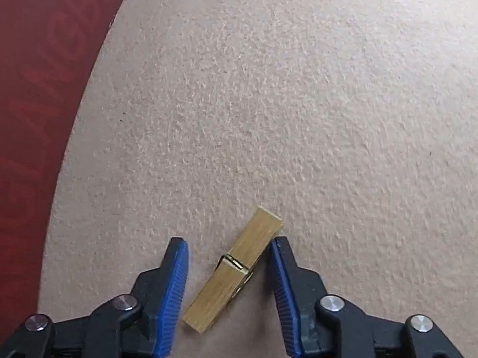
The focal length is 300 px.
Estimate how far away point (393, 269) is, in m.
0.11
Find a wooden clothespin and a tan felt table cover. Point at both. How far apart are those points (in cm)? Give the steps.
Wooden clothespin: at (235, 267), depth ~ 11.7 cm
Tan felt table cover: at (427, 139), depth ~ 12.5 cm
Difference across the image ~ 11.0 cm
Depth difference = 12.5 - 11.7 = 0.8 cm
Straight-line distance = sqrt(difference across the image**2 + depth difference**2) = sqrt(11.0**2 + 0.8**2) = 11.0 cm
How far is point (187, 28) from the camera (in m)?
0.17
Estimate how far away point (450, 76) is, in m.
0.13
